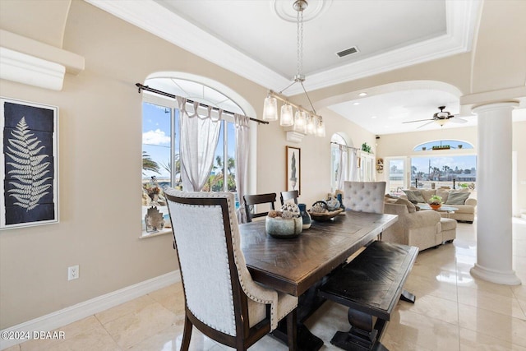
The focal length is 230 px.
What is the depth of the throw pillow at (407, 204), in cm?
368.0
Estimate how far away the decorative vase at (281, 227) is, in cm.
172.9
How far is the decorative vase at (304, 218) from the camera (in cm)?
203.5
